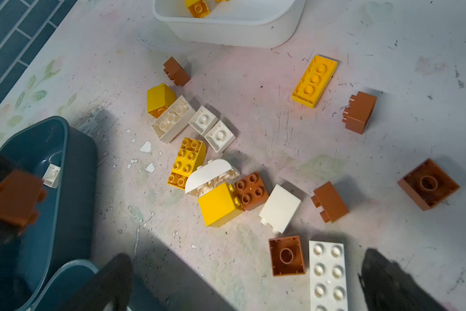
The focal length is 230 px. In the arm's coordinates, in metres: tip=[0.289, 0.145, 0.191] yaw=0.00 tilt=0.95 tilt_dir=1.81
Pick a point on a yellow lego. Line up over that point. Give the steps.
Yellow lego: pixel (307, 94)
Spot straight below the gripper: (293, 254)
Error right in the image ≈ 0.035 m
Error up in the image ≈ 0.169 m
Image right, in the arm's axes = (cos(yaw), sin(yaw)) = (cos(0.00), sin(0.00)) = (1.000, 0.000)
Image up, in the arm's axes = (-sin(yaw), cos(yaw)) = (0.000, 1.000)
Move = error right * image right + error up * image up = 0.035 * (1.000, 0.000) + 0.169 * (0.000, 1.000) = (0.035, 0.169) m
Goal = tip + move = (0.289, 0.145) + (0.035, 0.169) = (0.324, 0.314) m
Length of the move = sqrt(0.035^2 + 0.169^2) = 0.173 m
Lined up to begin with (within 0.02 m)? 0.173 >= 0.02, so no
